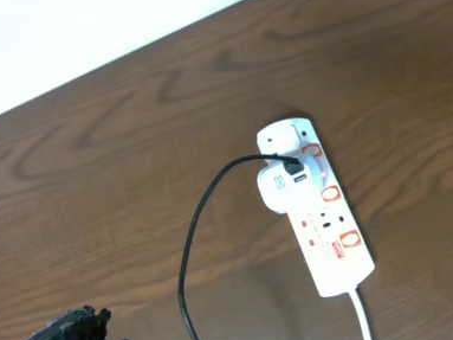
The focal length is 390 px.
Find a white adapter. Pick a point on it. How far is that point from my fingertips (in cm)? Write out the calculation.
Where the fingertips would meet: at (280, 328), depth ≈ 9.5 cm
White adapter: at (302, 191), depth ≈ 40.2 cm
Forward = object depth − fingertip depth = 40.2 − 9.5 = 30.7 cm
Right of the fingertips ≈ 2.2 cm
Down from the fingertips ≈ -3.1 cm
Distance = √(forward² + right² + down²) = √(30.7² + 2.2² + (-3.1)²) = 30.9 cm
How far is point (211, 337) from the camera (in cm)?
44.0
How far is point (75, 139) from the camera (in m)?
0.544
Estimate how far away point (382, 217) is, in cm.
43.5
